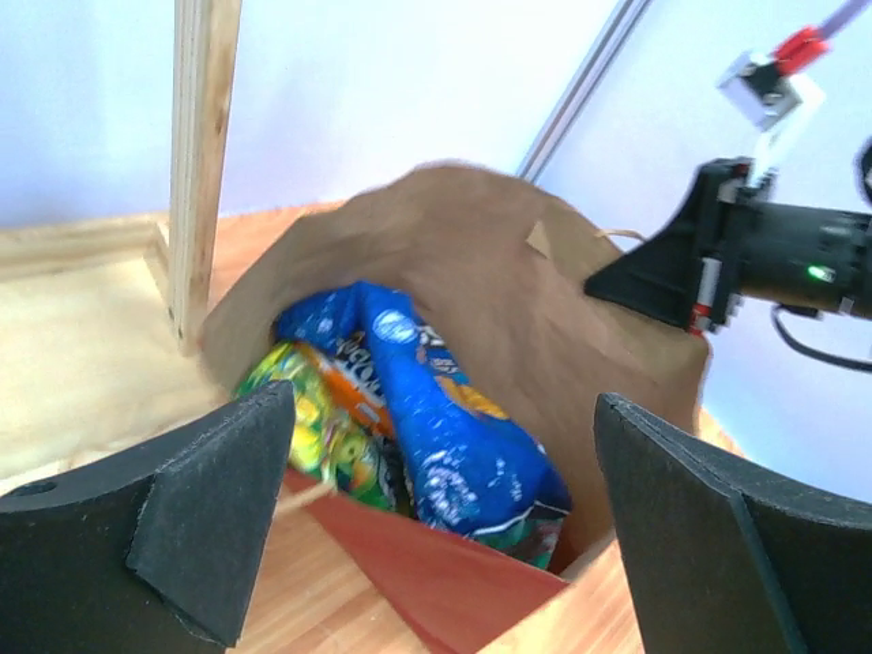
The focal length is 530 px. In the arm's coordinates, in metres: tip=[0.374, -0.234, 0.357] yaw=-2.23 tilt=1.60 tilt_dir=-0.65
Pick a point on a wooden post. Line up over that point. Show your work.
Wooden post: at (207, 23)
Where the gripper would land: (277, 642)
Offset right in the image ≈ -0.126 m
Offset up in the image ≈ 0.210 m
Image right, in the arm's axes = (cos(yaw), sin(yaw)) = (cos(-2.23), sin(-2.23)) = (-0.612, -0.790)
Image up, in the arm's axes = (-sin(yaw), cos(yaw)) = (0.790, -0.612)
Move = offset right * image right + offset up * image up = -0.126 * (-0.612, -0.790) + 0.210 * (0.790, -0.612) = (0.243, -0.029) m
Goal = tip + move = (0.374, -0.234) + (0.243, -0.029) = (0.617, -0.263) m
Length of the move = sqrt(0.243^2 + (-0.029)^2) = 0.245 m
Lined up already (within 0.02 m)? 0.245 >= 0.02, so no
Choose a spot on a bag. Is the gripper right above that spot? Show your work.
Bag: at (440, 235)
Where the gripper would land: (277, 642)
Offset right in the image ≈ 0.043 m
Offset up in the image ≈ 0.245 m
Image right, in the arm's axes = (cos(yaw), sin(yaw)) = (cos(-2.23), sin(-2.23)) = (-0.612, -0.790)
Image up, in the arm's axes = (-sin(yaw), cos(yaw)) = (0.790, -0.612)
Move = offset right * image right + offset up * image up = 0.043 * (-0.612, -0.790) + 0.245 * (0.790, -0.612) = (0.167, -0.184) m
Goal = tip + move = (0.374, -0.234) + (0.167, -0.184) = (0.541, -0.418) m
Length of the move = sqrt(0.167^2 + (-0.184)^2) = 0.248 m
Lined up (within 0.02 m)? 0.248 >= 0.02, so no
